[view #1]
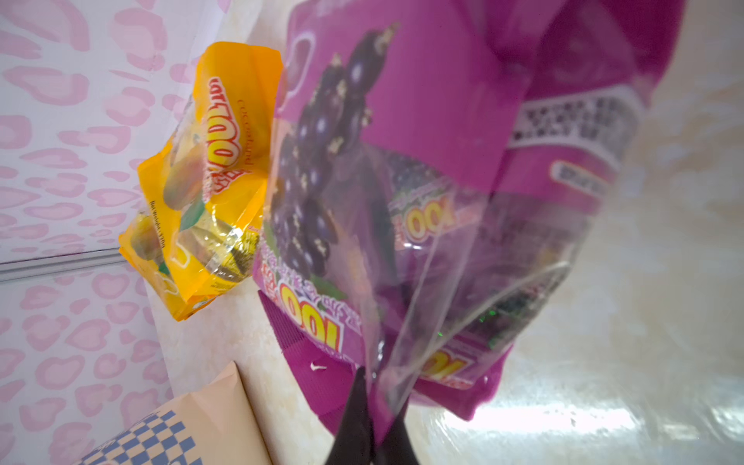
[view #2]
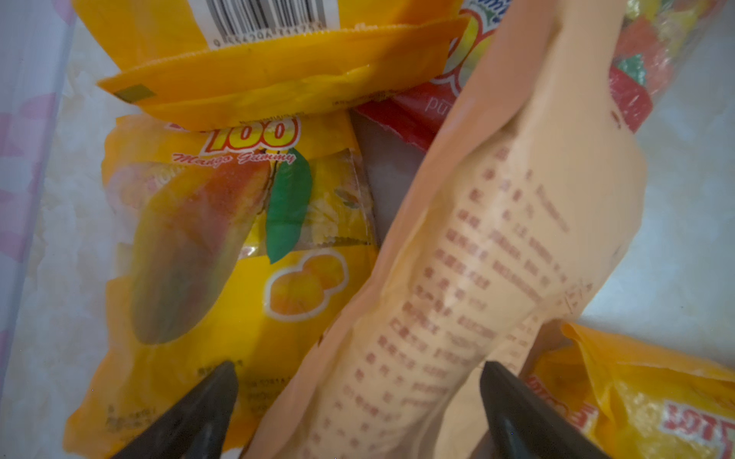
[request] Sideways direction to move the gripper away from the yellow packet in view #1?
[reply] Right
